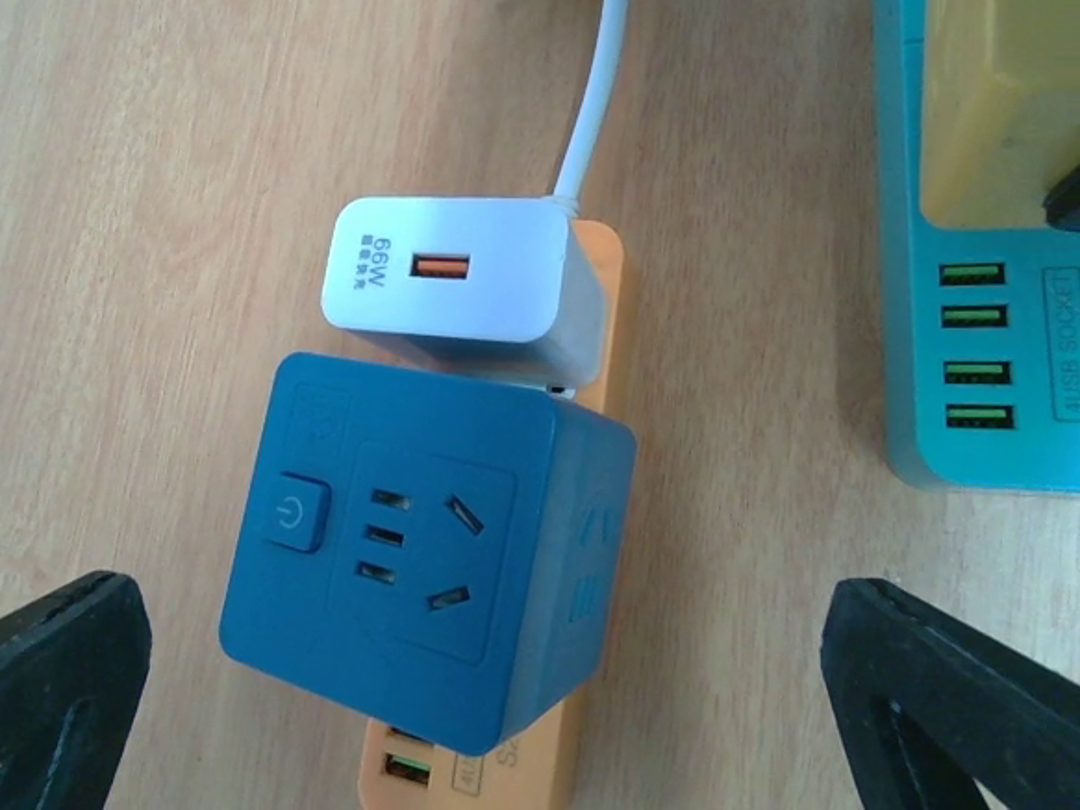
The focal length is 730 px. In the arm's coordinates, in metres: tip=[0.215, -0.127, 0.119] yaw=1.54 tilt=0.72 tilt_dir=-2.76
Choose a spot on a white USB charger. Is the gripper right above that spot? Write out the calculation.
White USB charger: at (445, 267)
Where the gripper would land: (533, 597)
Gap right in the picture ≈ -0.020 m
Gap up in the picture ≈ 0.059 m
Picture right, in the arm's axes = (cos(yaw), sin(yaw)) = (cos(1.54), sin(1.54)) = (0.031, 1.000)
Picture up, in the arm's axes = (-sin(yaw), cos(yaw)) = (-1.000, 0.031)
Move = gap right × picture right + gap up × picture up = -0.020 × (0.031, 1.000) + 0.059 × (-1.000, 0.031) = (-0.060, -0.018) m
New position = tip + move = (0.215, -0.127) + (-0.060, -0.018) = (0.155, -0.145) m
Length of the move = √((-0.060)² + (-0.018)²) = 0.063 m
Lined up (within 0.02 m)? 0.063 ≥ 0.02, so no
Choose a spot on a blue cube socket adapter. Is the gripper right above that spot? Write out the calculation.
Blue cube socket adapter: at (432, 551)
Where the gripper would land: (533, 597)
Gap right in the picture ≈ -0.016 m
Gap up in the picture ≈ 0.007 m
Picture right, in the arm's axes = (cos(yaw), sin(yaw)) = (cos(1.54), sin(1.54)) = (0.031, 1.000)
Picture up, in the arm's axes = (-sin(yaw), cos(yaw)) = (-1.000, 0.031)
Move = gap right × picture right + gap up × picture up = -0.016 × (0.031, 1.000) + 0.007 × (-1.000, 0.031) = (-0.007, -0.016) m
New position = tip + move = (0.215, -0.127) + (-0.007, -0.016) = (0.208, -0.143) m
Length of the move = √((-0.007)² + (-0.016)²) = 0.017 m
Lined up (within 0.02 m)? 0.017 < 0.02, so yes
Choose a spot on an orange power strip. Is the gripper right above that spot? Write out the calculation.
Orange power strip: at (506, 777)
Where the gripper would land: (533, 597)
Gap right in the picture ≈ -0.023 m
Gap up in the picture ≈ -0.050 m
Picture right, in the arm's axes = (cos(yaw), sin(yaw)) = (cos(1.54), sin(1.54)) = (0.031, 1.000)
Picture up, in the arm's axes = (-sin(yaw), cos(yaw)) = (-1.000, 0.031)
Move = gap right × picture right + gap up × picture up = -0.023 × (0.031, 1.000) + (-0.050) × (-1.000, 0.031) = (0.049, -0.025) m
New position = tip + move = (0.215, -0.127) + (0.049, -0.025) = (0.264, -0.152) m
Length of the move = √(0.049² + (-0.025)²) = 0.055 m
Lined up (within 0.02 m)? 0.055 ≥ 0.02, so no
